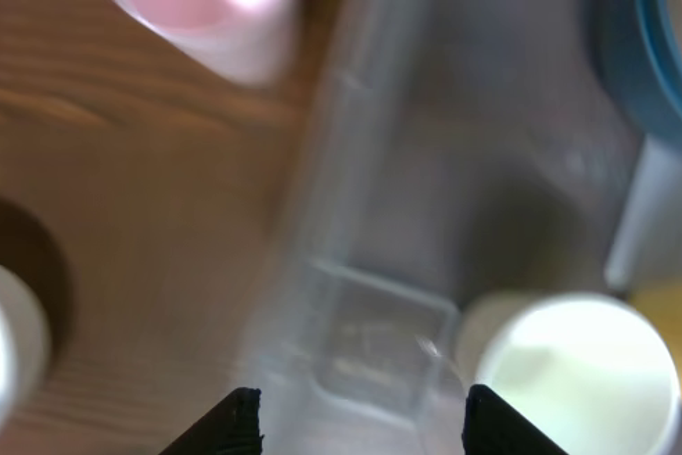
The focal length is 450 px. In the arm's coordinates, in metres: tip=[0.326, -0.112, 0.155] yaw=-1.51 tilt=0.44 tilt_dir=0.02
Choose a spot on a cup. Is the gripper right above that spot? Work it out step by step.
Cup: pixel (595, 411)
Going straight down, the gripper lands at: (344, 304)
Gap right in the image ≈ 0.107 m
Gap up in the image ≈ -0.035 m
Image right, in the arm's axes = (cos(yaw), sin(yaw)) = (cos(-1.51), sin(-1.51)) = (0.061, -0.998)
Image up, in the arm's axes = (-sin(yaw), cos(yaw)) = (0.998, 0.061)
Move = gap right · image right + gap up · image up = 0.107 · (0.061, -0.998) + (-0.035) · (0.998, 0.061) = (-0.028, -0.109) m
Target = tip + move = (0.326, -0.112) + (-0.028, -0.109) = (0.298, -0.221) m
Length of the move = √((-0.028)² + (-0.109)²) = 0.113 m
Lined up (within 0.02 m)? 0.113 ≥ 0.02, so no
